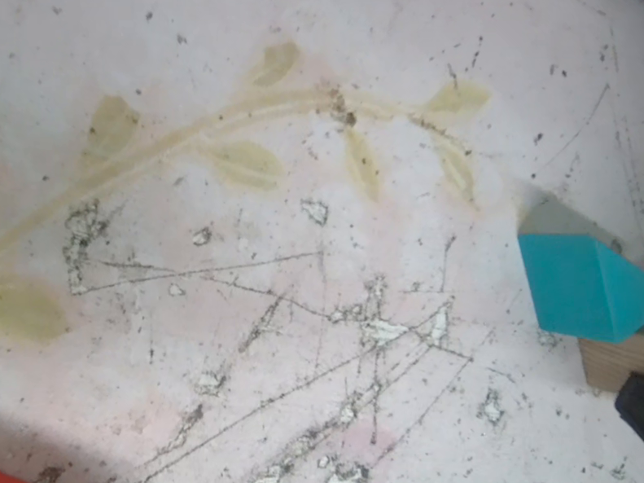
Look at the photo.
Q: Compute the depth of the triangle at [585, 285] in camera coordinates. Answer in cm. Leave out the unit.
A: 22.2
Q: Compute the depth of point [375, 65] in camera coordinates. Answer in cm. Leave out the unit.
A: 19.6
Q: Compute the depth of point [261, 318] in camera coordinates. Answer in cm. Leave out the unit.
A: 17.5
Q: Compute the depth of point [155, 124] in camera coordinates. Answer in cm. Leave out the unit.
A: 15.4
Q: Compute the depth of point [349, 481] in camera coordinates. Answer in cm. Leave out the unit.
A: 19.6
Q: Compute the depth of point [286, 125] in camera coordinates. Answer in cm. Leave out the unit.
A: 17.8
